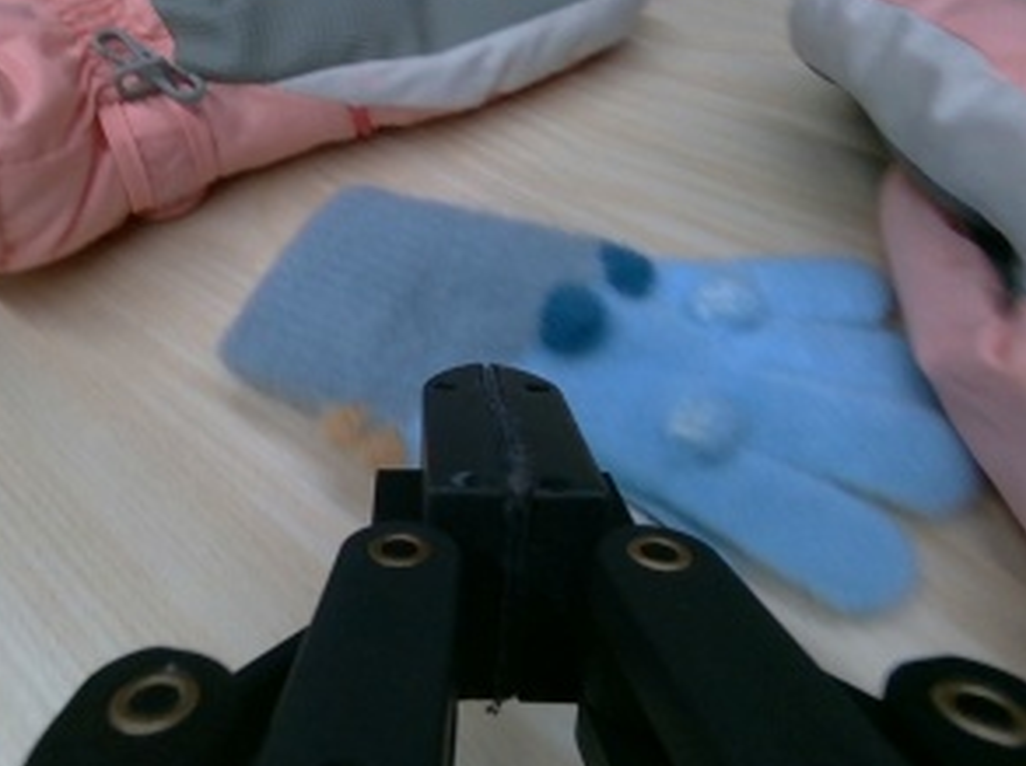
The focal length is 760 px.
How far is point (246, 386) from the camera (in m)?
0.16
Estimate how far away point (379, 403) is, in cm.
15.6
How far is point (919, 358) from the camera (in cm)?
13.6
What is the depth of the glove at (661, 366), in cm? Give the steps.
Physical size: about 14.6 cm
Opposite edges: (301, 232), (974, 483)
Apparent size = sqrt((974 - 301)^2 + (483 - 232)^2) = 718 px
Distance = focal length * physical size / apparent size = 760 * 14.6 / 718 = 15.5 cm
